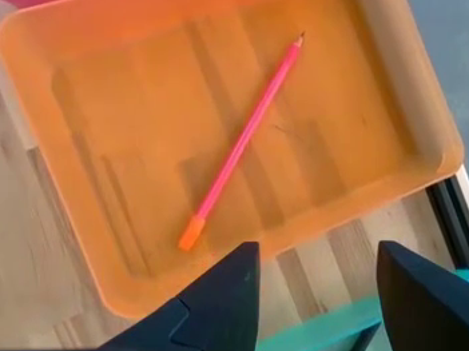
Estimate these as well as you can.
left/right + up/down from the gripper's centerline to the orange bin located at x=115, y=103
Options: right: 0.133 m, up: 0.001 m | left: 0.133 m, up: 0.001 m
left: 0.133 m, up: 0.001 m
How far is it, along the gripper's heading, from the fingertips to the orange bin located at x=115, y=103?
Options: 0.219 m | 0.152 m
0.219 m
